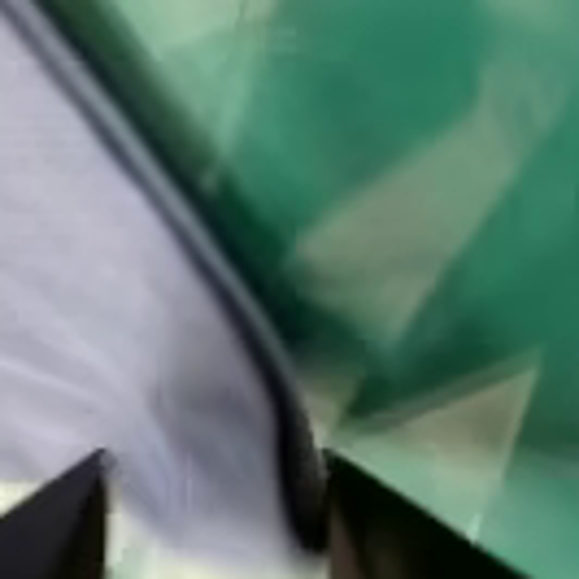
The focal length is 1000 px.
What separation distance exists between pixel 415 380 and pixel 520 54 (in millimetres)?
58

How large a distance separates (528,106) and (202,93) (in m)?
0.039

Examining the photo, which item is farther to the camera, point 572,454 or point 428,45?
point 572,454

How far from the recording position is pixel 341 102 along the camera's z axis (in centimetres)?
12.4

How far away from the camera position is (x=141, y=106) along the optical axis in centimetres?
13.2

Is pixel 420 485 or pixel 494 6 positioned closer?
pixel 494 6

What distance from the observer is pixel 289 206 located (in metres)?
0.137

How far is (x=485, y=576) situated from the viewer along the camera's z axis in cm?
11.7

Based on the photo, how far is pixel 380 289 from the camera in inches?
5.68

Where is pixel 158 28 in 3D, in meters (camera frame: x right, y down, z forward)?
(-0.016, -0.032, 0.123)

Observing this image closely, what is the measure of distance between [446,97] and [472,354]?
44 millimetres

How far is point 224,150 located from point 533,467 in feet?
0.240

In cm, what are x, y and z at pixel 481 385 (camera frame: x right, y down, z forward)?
(2.8, 1.4, 15.3)

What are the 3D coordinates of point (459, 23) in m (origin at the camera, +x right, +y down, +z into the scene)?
(0.018, -0.029, 0.113)

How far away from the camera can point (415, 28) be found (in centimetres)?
11.5

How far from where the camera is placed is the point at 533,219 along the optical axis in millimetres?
129

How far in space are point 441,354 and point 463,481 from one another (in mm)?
31

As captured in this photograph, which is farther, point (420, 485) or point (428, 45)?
point (420, 485)

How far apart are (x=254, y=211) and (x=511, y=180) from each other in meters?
0.034

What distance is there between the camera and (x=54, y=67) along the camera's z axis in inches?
5.16

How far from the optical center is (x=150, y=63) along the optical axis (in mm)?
127
